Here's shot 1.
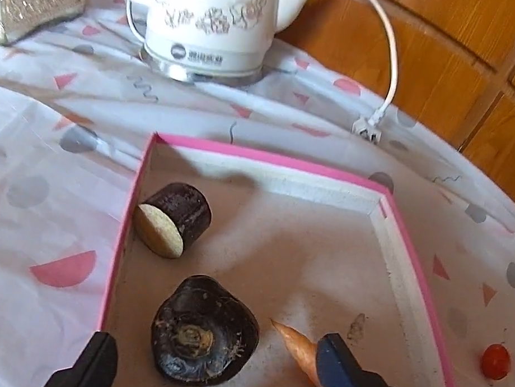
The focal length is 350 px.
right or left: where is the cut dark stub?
left
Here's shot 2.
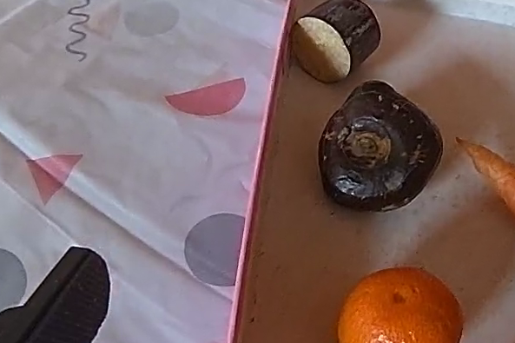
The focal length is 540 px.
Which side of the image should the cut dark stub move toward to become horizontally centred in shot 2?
left
